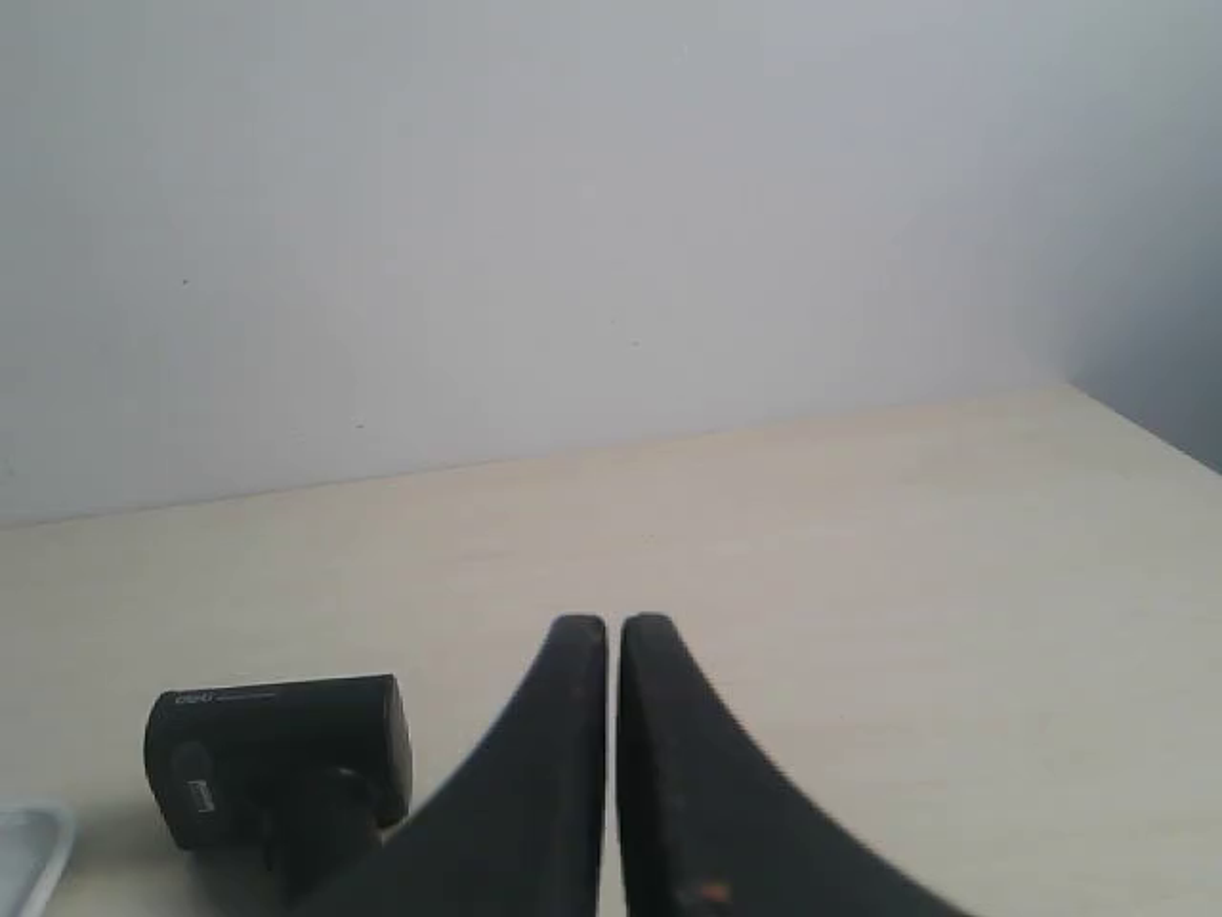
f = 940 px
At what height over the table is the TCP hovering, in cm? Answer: About 23.2 cm.
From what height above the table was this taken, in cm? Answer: About 30.8 cm.
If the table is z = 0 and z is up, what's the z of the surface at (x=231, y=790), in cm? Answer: About 4.2 cm.
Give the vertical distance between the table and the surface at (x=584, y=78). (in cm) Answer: About 27.5 cm.
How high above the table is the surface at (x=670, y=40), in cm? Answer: About 29.2 cm.
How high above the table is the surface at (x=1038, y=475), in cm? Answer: About 0.0 cm.
